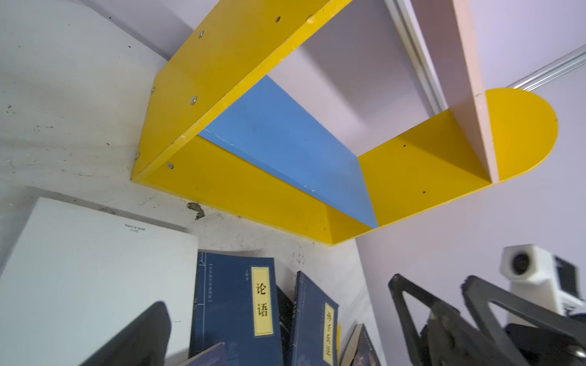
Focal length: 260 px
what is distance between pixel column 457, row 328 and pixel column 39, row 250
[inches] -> 12.6 in.
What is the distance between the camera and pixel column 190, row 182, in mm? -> 411 mm.
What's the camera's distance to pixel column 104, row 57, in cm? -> 39.0 cm.
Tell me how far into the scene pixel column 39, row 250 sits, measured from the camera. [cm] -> 24.0 cm.
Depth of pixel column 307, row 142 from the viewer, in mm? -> 492 mm.
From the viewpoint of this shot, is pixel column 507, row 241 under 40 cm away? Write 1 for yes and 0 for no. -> 0
